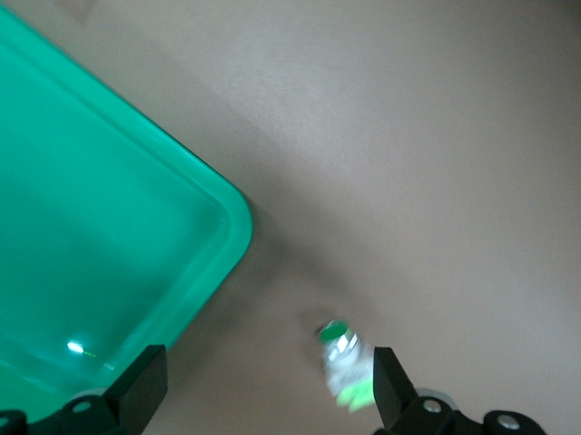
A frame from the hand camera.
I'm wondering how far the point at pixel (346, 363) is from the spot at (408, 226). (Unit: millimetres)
It's about 134 millimetres.

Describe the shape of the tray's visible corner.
Rounded

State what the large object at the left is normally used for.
It is normally used for holding or carrying things.

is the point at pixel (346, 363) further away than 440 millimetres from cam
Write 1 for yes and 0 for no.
0

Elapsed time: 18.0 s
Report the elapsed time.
18.0 s

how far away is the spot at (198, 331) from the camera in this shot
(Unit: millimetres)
That's 299 millimetres.

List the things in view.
Green tray, small clear item with green ends, black gripper fingers

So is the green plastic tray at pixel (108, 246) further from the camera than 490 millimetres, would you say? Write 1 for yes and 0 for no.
0

